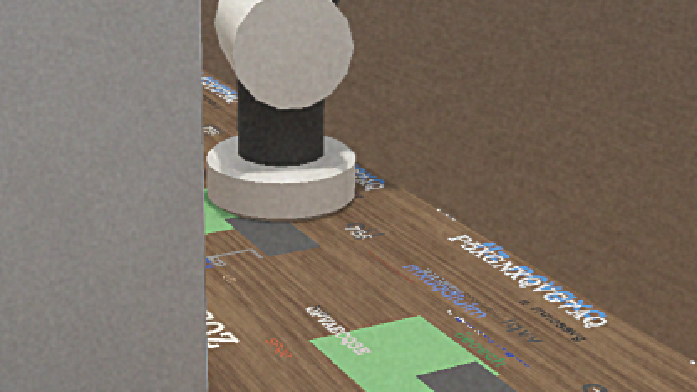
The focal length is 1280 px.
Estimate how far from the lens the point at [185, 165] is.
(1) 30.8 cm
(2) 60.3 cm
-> (2)
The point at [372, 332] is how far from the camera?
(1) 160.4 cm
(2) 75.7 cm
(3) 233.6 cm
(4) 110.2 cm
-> (2)
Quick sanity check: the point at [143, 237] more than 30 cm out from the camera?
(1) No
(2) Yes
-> (2)
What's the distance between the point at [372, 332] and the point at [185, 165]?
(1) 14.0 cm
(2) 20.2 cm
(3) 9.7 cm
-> (2)
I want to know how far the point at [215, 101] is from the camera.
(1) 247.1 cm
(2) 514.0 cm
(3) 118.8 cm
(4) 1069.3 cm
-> (3)
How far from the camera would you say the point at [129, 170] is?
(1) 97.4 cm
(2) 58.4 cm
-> (2)
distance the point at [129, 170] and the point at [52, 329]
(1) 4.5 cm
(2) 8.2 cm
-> (2)
